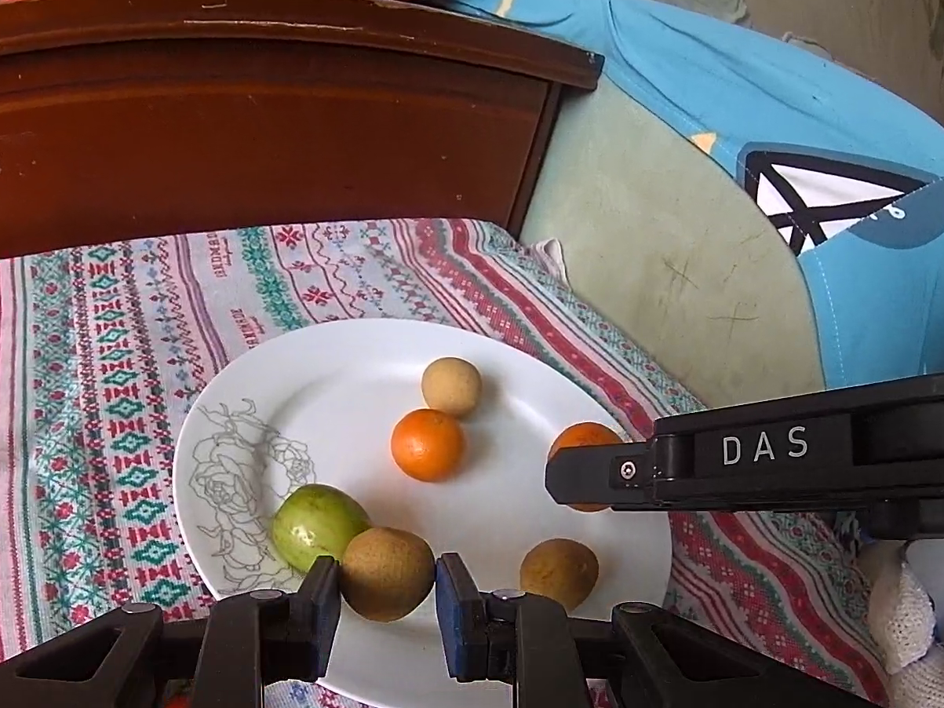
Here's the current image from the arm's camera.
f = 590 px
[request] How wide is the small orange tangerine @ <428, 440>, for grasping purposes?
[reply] 2.9 cm
